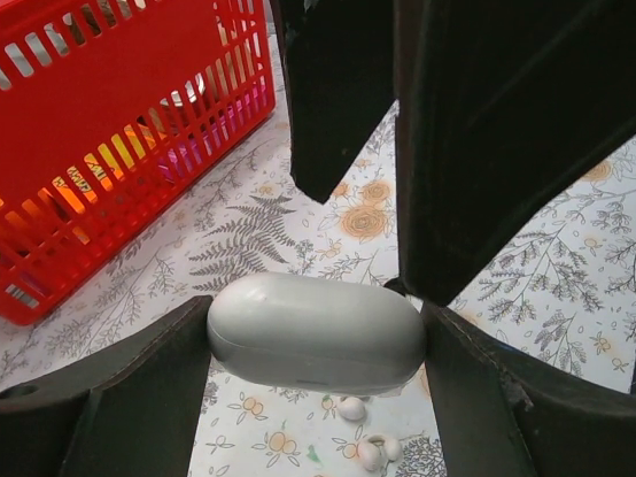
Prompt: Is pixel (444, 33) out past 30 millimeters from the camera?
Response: yes

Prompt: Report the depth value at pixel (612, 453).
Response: 5.1 centimeters

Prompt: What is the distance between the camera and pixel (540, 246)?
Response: 37.7 centimeters

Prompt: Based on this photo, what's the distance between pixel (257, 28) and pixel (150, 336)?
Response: 46.3 centimeters

